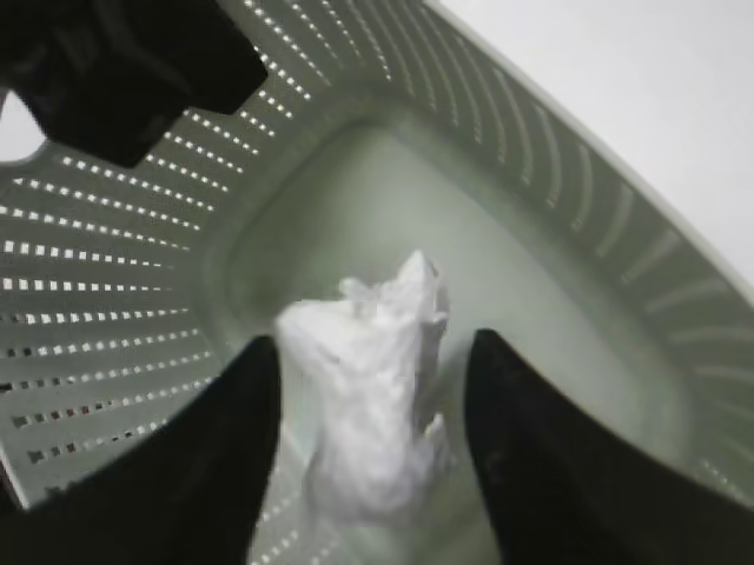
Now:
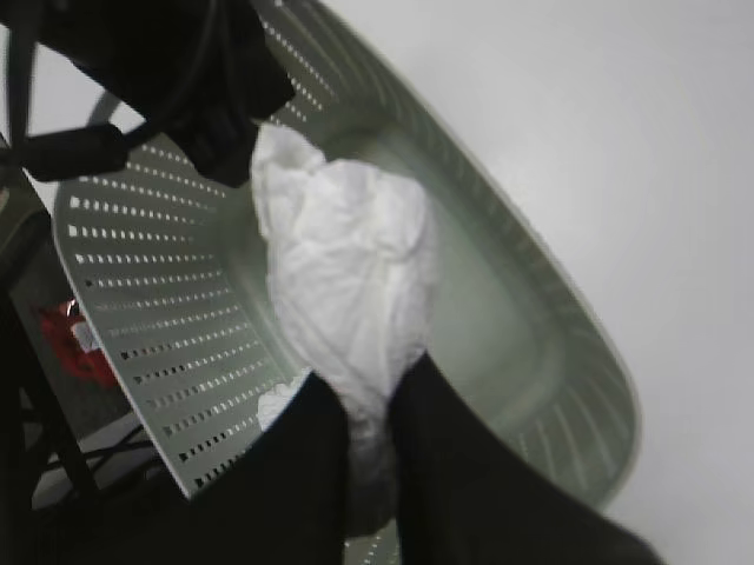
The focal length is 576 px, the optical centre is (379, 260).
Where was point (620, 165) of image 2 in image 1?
[693, 144]
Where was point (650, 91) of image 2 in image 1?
[719, 50]
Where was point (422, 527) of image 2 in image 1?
on the gripper
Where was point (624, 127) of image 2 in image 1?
[692, 97]
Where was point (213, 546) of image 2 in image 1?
on the gripper
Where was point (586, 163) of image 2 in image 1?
[647, 145]
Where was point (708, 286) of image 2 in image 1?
out of view
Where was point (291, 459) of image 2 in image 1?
on the gripper
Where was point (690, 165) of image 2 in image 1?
out of view
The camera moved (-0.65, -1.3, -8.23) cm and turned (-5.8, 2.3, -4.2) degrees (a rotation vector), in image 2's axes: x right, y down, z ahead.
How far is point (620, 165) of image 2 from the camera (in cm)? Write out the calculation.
Same point in image 1: (693, 144)
Lens distortion: small
Without the rotation = (693, 144) rotated by (5.8, -2.3, 4.2) degrees = (680, 108)
Shift in x = 680 - 620 = 60 px
Pixels from centre = 680 - 379 = 301 px
Depth = (focal length * move right - pixels from centre * move ahead) / shift = (576 * (-0.65) - 301 * (-8.23)) / 60 = (-374.4 - (-2477.23)) / 60 = 2102.83 / 60 = 35.0 cm
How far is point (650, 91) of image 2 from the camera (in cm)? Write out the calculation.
Same point in image 1: (719, 50)
Lens distortion: small
Without the rotation = (719, 50) rotated by (5.8, -2.3, 4.2) degrees = (718, 13)
Shift in y = 13 - 91 = -78 px
Pixels from centre = 13 - 260 = -247 px
Depth = (focal length * move down - pixels from centre * move ahead) / shift = (576 * (-1.3) - (-247) * (-8.23)) / (-78) = (-748.8 - 2032.81) / (-78) = -2781.61 / (-78) = 35.7 cm
